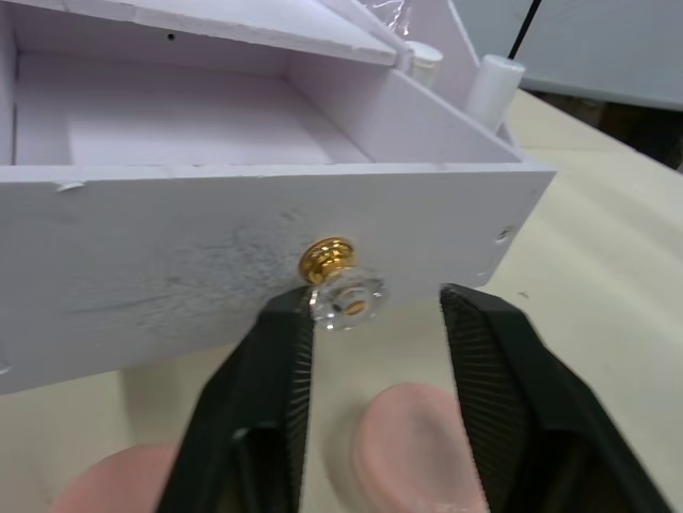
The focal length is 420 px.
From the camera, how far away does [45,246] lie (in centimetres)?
7.1

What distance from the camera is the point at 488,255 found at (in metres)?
0.131

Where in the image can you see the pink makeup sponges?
(107, 486)

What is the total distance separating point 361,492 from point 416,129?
0.135 metres

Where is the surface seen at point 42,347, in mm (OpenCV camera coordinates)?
(-59, 19, 83)

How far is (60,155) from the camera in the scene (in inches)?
5.39

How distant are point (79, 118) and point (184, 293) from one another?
0.372ft

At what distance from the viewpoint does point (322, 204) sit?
0.289ft

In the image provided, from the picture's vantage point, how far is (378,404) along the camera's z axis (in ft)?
0.556

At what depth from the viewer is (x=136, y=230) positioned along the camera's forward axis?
7.7 centimetres

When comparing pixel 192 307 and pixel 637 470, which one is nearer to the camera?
pixel 637 470

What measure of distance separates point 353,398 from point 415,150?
0.105m

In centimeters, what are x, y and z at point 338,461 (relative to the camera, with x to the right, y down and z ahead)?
(0.0, 7.6, 15.4)

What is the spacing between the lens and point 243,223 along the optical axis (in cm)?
8.2

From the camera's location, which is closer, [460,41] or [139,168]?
[139,168]

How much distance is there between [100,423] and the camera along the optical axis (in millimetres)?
146

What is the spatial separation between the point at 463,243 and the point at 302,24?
117 mm

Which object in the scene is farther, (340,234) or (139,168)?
(340,234)
